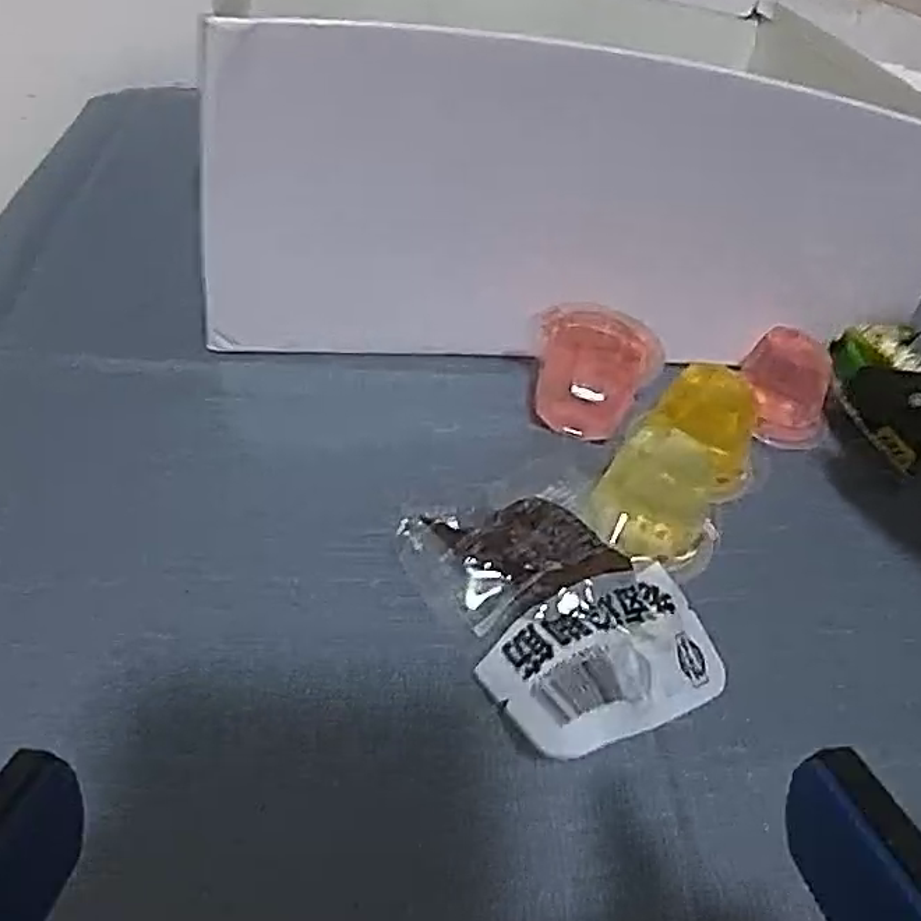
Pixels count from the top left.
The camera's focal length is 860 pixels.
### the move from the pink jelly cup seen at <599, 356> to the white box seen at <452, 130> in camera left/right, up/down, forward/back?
0.048 meters to the left / 0.064 meters up / 0.032 meters back.

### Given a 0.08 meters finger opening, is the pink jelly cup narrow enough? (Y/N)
Y.

